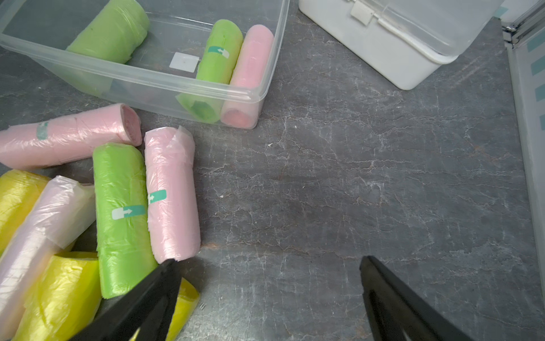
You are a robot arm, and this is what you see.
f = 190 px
The storage box at 182,37 lies to the gripper's left.
The white sticker at 184,62 is located 33 centimeters from the end effector's fingertips.
To face the pink roll at 57,141 head-on, the hand should translate 24 centimeters left and 1 centimeter up.
Depth-wise, along the approach, the storage box at 182,37 lies in front of the fingers by 32 centimeters.
In the wrist camera image, the vertical offset of the storage box at 182,37 from the gripper's pointing line is 13 centimeters up.
The green roll at 127,262 is at a depth of 18 centimeters.
Projected onto the approach axis, the distance from the fingertips to the pink roll at 57,141 comes to 14 centimeters.
Measured sideways from the fingers, the position of the green roll at 127,262 is 14 centimeters left.
